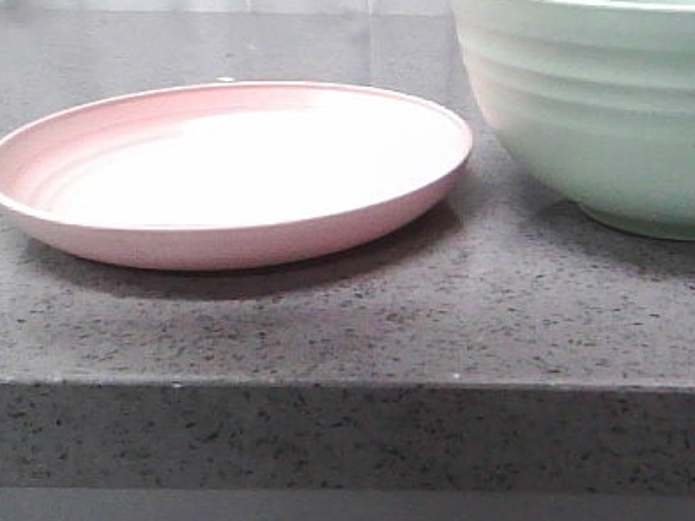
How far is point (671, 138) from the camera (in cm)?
27.6
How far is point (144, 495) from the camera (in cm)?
29.3
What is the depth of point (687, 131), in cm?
27.4
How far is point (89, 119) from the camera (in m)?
0.414
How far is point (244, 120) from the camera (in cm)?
45.4
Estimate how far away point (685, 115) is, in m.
0.270
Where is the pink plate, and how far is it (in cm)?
(110, 179), 40.0 cm
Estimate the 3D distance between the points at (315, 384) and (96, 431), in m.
0.069
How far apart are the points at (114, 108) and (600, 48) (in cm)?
26.5
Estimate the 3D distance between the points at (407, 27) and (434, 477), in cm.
64.8
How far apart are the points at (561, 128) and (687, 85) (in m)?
0.047
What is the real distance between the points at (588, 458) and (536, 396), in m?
0.026
